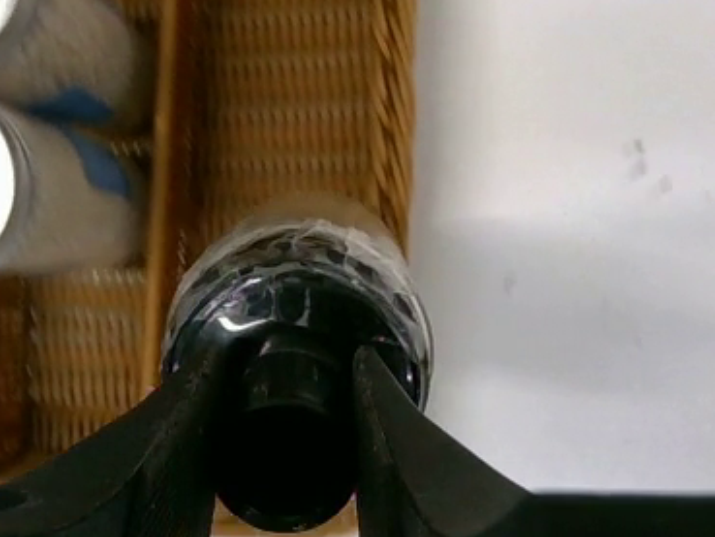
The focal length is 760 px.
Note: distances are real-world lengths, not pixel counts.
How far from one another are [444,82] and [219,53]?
0.365 feet

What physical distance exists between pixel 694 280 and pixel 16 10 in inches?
12.39

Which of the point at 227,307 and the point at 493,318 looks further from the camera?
the point at 493,318

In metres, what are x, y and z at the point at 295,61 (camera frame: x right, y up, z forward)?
(-0.030, 0.101, 0.369)

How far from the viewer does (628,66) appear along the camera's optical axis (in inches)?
14.62

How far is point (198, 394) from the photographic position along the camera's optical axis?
115 millimetres

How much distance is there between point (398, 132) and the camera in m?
0.314

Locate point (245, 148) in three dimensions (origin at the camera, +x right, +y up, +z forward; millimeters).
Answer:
(-55, 59, 369)

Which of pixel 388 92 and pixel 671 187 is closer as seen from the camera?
pixel 388 92

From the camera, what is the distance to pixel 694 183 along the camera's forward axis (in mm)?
371

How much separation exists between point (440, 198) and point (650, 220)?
0.330 feet

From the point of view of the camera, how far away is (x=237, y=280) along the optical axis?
14.9 cm

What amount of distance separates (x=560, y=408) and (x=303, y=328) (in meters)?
0.261

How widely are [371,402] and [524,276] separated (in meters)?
0.274

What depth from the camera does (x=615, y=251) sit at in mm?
373

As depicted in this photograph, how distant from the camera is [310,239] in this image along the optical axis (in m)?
0.157

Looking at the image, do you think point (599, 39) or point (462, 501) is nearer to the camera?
point (462, 501)

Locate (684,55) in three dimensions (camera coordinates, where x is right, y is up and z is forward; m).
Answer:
(0.157, 0.102, 0.371)

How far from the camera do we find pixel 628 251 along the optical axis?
37.2 centimetres

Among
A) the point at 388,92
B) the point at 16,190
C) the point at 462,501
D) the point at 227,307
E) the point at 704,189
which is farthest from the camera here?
the point at 704,189

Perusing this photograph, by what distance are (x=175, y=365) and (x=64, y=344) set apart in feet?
0.825

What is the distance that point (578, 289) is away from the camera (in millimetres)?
373

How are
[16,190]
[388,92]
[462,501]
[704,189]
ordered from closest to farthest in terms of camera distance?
[462,501] → [16,190] → [388,92] → [704,189]
